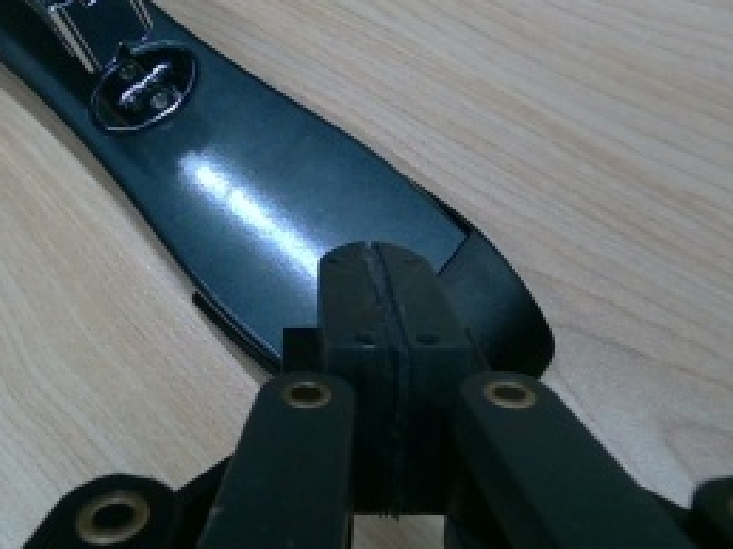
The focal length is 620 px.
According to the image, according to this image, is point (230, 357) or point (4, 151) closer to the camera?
point (230, 357)

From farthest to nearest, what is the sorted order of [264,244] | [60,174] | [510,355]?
[60,174] > [264,244] > [510,355]

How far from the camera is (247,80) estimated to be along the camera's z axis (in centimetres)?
14.3

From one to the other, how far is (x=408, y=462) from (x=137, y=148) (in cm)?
10.1

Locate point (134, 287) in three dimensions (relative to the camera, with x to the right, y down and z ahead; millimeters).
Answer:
(-54, 3, 140)

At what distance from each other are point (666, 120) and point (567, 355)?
6.3cm

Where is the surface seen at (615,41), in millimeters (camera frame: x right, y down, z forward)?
(62, -58, 157)

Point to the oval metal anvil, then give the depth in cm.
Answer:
[145,86], 14.3 cm

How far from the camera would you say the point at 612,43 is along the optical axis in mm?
156

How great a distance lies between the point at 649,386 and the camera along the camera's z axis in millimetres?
122

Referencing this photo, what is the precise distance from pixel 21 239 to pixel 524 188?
12.3cm

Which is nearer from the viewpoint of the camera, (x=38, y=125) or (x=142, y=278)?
(x=142, y=278)

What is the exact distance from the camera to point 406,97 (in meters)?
0.155

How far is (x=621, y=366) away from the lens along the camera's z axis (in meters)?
0.124

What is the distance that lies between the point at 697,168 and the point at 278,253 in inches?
3.69

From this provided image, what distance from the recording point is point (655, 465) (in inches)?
4.58

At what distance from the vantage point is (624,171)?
5.57 inches

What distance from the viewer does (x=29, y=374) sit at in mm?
133
